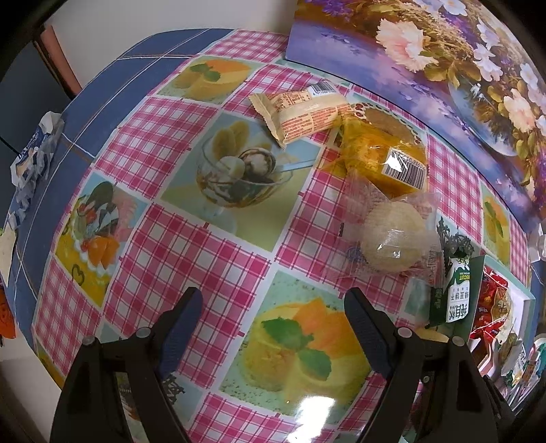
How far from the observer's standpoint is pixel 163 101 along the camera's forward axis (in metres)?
0.20

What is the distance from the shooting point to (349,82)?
22.5 cm

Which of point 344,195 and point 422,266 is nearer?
point 422,266

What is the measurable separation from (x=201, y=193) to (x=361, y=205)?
5.24 inches

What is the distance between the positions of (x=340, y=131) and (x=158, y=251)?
0.21 m

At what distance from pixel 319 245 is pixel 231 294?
0.259 ft

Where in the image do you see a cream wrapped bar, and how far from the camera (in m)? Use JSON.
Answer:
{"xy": [304, 111], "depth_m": 0.160}

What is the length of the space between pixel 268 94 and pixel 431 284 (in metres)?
0.22

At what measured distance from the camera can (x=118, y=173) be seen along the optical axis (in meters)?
0.18

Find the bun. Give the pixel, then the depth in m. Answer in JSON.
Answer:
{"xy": [392, 242], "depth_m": 0.130}

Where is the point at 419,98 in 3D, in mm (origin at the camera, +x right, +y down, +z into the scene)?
(202, -186, 187)

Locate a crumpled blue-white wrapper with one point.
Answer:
(31, 160)

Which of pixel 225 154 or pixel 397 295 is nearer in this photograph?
pixel 397 295

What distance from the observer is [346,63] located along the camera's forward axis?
200mm

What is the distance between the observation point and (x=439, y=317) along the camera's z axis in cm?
13.8

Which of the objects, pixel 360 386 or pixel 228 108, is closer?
pixel 360 386

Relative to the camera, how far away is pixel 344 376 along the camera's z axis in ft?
0.45

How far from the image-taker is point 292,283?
0.16m

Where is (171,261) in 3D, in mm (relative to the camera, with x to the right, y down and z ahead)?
(-82, 22, 157)

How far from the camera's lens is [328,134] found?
19.4 centimetres
